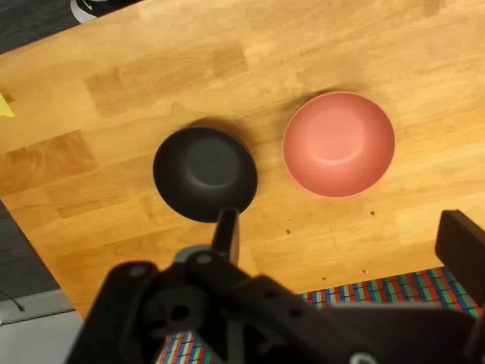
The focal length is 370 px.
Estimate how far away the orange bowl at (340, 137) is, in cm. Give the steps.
Real size ~ 16.9 cm
Edges: (299, 183), (377, 105)
Size in pixels = sqrt((377 - 299)**2 + (183 - 105)**2) = 110 px
Distance from the camera = focal length * real size / size in pixels = 370 * 16.9 / 110 = 56.8 cm
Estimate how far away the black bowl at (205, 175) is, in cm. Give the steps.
Real size ~ 16.6 cm
Edges: (158, 190), (250, 156)
Size in pixels = sqrt((250 - 158)**2 + (190 - 156)**2) = 98 px
Distance from the camera = focal length * real size / size in pixels = 370 * 16.6 / 98 = 62.7 cm
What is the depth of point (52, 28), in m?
1.335
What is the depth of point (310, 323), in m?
0.080
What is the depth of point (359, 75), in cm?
57.6
